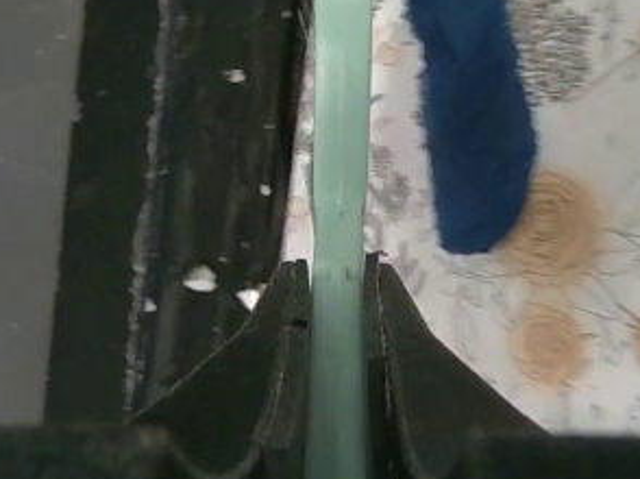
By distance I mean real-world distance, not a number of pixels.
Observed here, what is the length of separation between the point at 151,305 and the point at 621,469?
0.376m

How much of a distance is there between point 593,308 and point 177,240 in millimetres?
187

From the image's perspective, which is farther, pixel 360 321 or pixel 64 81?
pixel 64 81

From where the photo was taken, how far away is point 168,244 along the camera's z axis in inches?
15.49

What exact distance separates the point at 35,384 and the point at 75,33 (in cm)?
17.6

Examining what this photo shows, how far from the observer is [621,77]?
0.289 metres

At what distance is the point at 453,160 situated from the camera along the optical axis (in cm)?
31.8

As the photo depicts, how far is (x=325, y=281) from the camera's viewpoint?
0.428 feet

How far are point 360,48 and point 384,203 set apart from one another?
192mm

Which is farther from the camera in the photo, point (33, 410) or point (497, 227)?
point (33, 410)

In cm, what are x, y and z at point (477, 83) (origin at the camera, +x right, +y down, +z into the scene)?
(5.8, -5.8, 31.2)

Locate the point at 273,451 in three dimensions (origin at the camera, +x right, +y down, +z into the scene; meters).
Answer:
(-0.004, 0.017, 0.072)

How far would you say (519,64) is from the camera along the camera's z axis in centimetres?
30.7

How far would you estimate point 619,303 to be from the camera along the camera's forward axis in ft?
0.956

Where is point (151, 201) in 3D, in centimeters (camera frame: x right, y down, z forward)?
(-7.8, -1.8, 39.8)

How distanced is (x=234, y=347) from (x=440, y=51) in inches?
9.38

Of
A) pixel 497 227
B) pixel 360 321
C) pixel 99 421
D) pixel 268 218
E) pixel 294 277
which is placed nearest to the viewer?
pixel 360 321

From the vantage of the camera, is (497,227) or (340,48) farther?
(497,227)

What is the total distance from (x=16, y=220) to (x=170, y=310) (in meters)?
0.112

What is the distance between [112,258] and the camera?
410mm

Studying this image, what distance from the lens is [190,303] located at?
38.7 cm

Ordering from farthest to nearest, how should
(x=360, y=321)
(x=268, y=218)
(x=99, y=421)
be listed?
(x=99, y=421) > (x=268, y=218) > (x=360, y=321)

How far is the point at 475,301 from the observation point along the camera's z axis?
0.318m
